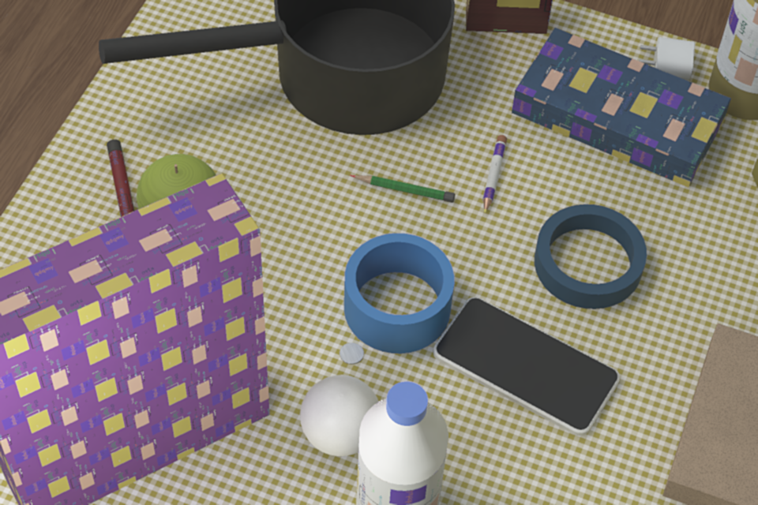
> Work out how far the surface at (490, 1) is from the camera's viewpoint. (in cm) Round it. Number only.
156
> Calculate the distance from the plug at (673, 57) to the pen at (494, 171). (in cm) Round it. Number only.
23
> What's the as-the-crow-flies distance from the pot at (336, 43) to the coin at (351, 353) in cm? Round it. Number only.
36
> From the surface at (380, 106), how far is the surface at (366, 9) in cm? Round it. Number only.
17
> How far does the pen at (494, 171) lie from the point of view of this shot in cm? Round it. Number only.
149
